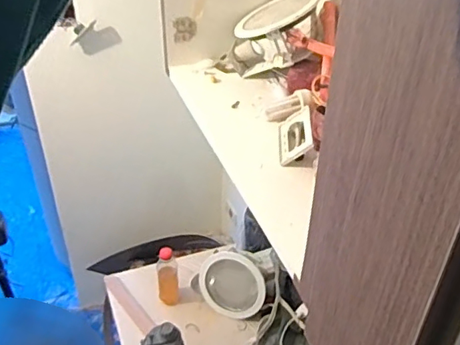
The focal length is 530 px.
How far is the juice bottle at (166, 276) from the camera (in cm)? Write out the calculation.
Endpoints: (165, 246), (170, 306)
Physical span ≈ 16.0 cm
Span in the image = sqrt((170 - 165)^2 + (306 - 246)^2) = 60 px
Distance from the camera = focal length * physical span / span in the image = 530 * 16.0 / 60 = 141.3 cm
